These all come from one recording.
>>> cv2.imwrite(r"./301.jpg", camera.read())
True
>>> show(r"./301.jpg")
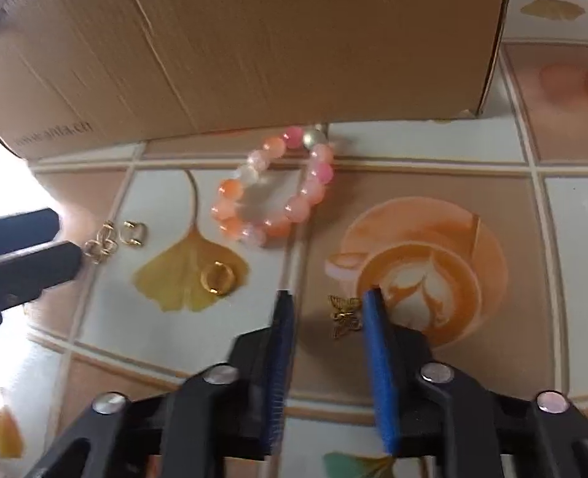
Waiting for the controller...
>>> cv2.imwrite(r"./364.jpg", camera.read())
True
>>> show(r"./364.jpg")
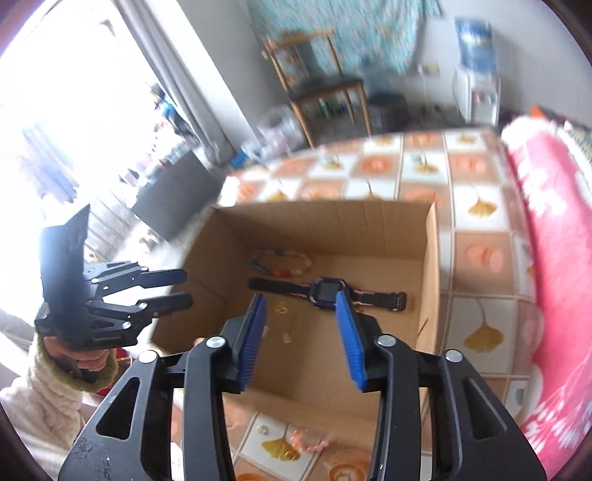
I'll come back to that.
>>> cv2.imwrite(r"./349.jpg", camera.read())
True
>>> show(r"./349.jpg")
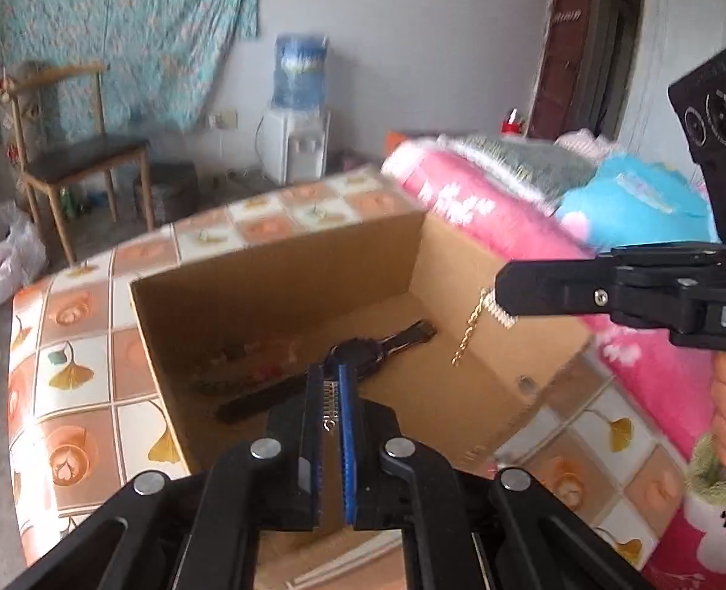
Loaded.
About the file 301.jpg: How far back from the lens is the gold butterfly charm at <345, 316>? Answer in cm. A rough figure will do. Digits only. 13
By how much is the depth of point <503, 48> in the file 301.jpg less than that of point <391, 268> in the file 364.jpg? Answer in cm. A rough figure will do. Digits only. 11
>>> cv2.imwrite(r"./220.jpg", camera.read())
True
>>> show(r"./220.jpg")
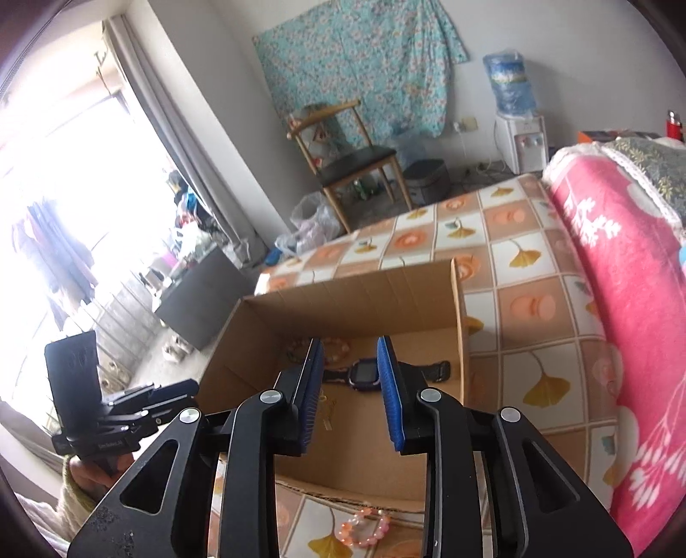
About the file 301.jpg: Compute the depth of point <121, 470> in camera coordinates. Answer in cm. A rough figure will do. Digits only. 6
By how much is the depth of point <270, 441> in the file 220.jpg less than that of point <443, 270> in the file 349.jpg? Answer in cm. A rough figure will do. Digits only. 33
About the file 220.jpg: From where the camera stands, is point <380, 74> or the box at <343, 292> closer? box at <343, 292>
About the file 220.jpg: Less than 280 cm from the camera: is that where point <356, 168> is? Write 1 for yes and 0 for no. 1
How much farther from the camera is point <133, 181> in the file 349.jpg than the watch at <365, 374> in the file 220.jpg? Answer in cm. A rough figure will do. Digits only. 101
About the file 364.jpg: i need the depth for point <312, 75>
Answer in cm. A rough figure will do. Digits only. 138
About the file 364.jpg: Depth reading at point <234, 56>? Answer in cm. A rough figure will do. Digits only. 112
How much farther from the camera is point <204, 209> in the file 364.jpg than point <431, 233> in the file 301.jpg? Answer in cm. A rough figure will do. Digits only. 132
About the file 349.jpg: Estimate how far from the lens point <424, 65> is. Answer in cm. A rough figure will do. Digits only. 193
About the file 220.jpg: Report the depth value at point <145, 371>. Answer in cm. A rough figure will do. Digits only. 156
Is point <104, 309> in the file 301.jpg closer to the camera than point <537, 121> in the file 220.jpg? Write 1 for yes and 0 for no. 1
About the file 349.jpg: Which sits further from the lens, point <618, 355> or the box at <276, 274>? point <618, 355>
